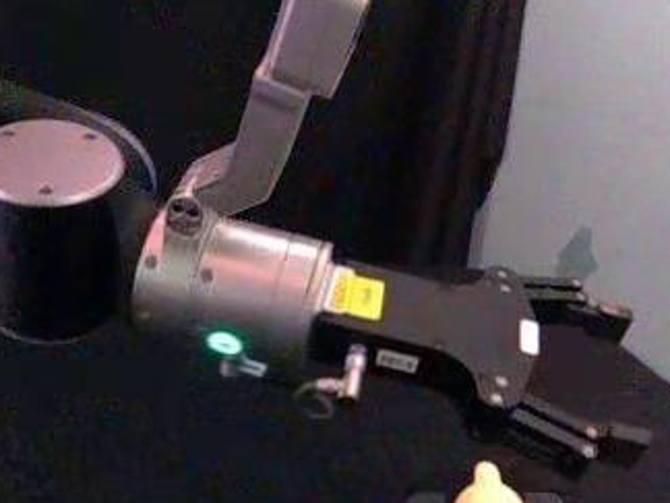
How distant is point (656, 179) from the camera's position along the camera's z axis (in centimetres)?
69.6

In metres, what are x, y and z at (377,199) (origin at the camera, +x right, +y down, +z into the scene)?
(0.054, -0.063, 1.007)

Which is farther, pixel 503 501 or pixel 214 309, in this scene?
pixel 214 309

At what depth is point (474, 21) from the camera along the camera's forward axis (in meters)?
0.926

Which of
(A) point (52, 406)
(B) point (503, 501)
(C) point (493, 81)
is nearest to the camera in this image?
(B) point (503, 501)

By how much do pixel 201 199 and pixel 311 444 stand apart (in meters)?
0.226

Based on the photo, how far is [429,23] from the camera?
952 mm

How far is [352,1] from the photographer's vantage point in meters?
0.254

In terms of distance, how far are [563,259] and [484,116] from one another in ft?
0.713

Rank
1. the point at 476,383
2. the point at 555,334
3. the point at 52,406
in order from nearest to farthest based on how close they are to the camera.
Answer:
1. the point at 476,383
2. the point at 52,406
3. the point at 555,334

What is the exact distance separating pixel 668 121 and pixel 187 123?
1.661ft

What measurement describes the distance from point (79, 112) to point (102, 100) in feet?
1.685

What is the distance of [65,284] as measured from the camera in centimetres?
34.8

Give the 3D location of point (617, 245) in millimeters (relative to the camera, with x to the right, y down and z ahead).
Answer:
(268, -6, 747)

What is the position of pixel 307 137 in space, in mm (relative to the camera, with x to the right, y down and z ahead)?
(-30, -131, 955)

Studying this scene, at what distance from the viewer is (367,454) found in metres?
0.500

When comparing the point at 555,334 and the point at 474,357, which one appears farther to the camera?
the point at 555,334

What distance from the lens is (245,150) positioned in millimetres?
307

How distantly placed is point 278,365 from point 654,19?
20.98 inches

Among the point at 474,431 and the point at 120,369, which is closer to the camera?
the point at 474,431

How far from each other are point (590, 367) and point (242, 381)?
297 mm

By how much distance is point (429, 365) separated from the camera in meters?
0.346

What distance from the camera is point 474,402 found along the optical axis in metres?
0.329
